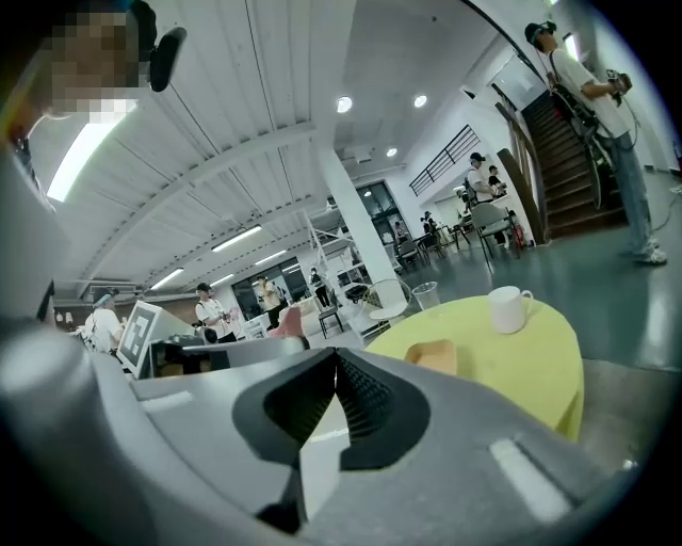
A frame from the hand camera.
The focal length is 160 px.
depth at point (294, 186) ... 2.826 meters
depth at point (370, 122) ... 4.272 meters
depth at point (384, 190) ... 5.982 meters
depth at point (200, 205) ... 2.008 meters
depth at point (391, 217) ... 5.948 meters
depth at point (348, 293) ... 2.166 meters
